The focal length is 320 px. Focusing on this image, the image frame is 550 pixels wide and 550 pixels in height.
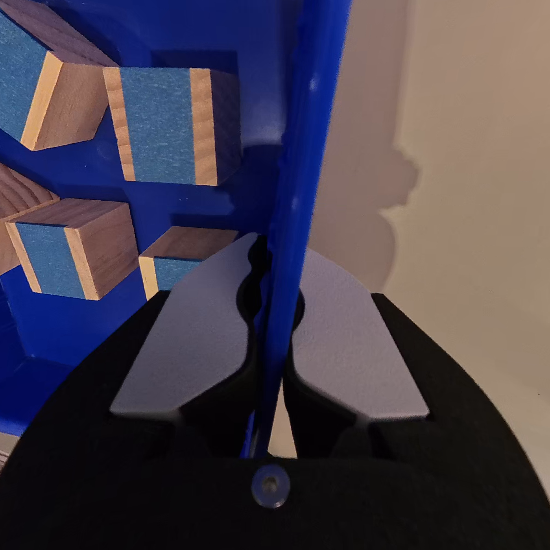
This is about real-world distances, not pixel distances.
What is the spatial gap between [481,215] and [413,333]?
10.3 cm

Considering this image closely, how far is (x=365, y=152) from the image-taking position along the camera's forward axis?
14.5 centimetres

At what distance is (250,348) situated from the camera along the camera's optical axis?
0.250 ft

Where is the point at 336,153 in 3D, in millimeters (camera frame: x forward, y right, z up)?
(147, 28, 57)

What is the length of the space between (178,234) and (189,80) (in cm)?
7.6

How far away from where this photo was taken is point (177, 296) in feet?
0.301

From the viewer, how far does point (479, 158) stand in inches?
5.50

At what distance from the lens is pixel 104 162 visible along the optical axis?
0.161 m

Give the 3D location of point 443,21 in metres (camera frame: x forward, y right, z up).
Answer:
(0.118, 0.064, 0.097)

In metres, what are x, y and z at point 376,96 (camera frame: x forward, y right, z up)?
(0.134, 0.043, 0.077)

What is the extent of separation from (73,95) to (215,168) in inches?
2.55

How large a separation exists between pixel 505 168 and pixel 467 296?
68 millimetres

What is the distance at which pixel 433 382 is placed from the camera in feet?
0.230

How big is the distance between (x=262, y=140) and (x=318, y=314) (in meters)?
0.095

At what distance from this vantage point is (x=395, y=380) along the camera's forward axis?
0.071 metres

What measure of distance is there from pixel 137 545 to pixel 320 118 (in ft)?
0.234

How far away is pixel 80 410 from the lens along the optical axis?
6.3cm

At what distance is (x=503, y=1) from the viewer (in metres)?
0.113
